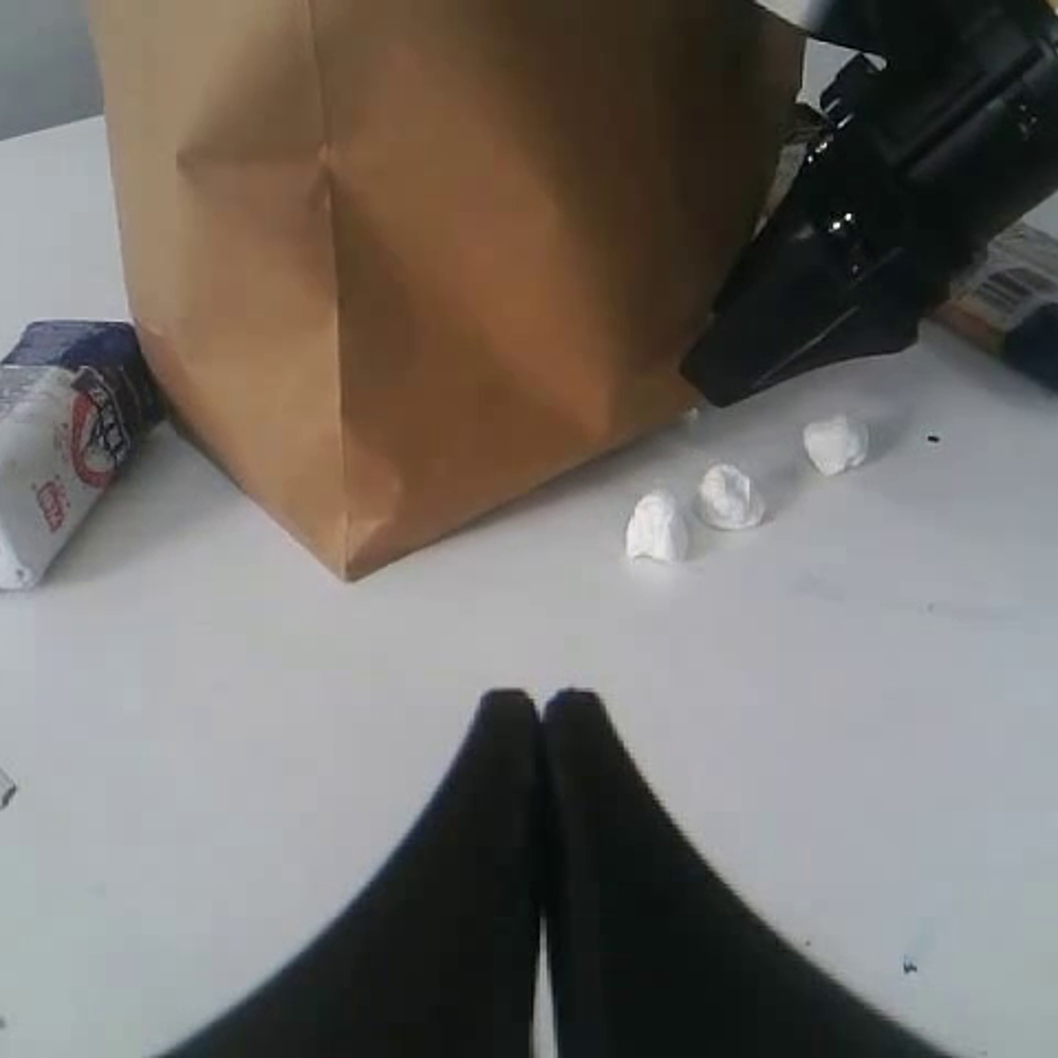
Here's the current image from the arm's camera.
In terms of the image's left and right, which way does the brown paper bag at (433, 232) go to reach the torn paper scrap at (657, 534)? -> Right.
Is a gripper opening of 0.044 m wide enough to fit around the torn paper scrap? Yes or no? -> Yes.
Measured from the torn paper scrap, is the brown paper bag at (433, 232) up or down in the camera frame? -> Up.
